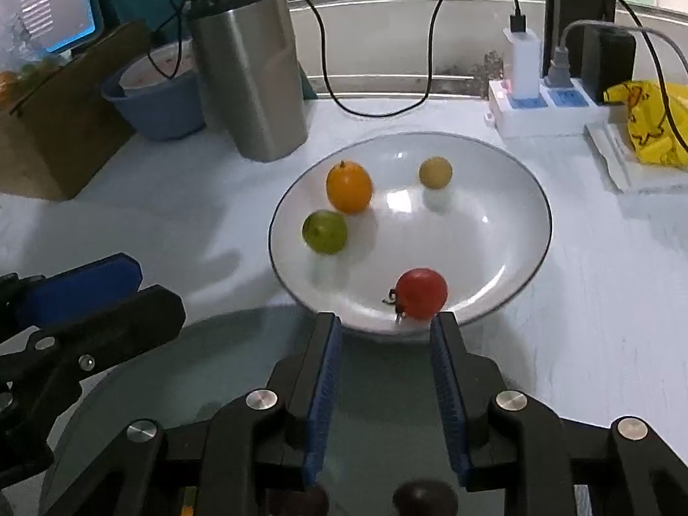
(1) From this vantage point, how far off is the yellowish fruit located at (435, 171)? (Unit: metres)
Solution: 0.288 m
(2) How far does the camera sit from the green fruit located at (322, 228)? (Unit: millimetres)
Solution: 249 mm
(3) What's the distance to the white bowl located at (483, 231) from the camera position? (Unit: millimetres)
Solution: 262 mm
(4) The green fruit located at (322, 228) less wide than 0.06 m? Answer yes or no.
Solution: yes
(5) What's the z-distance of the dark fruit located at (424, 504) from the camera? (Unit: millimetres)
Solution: 130 mm
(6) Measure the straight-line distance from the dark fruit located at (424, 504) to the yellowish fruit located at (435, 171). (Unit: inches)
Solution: 8.5 in
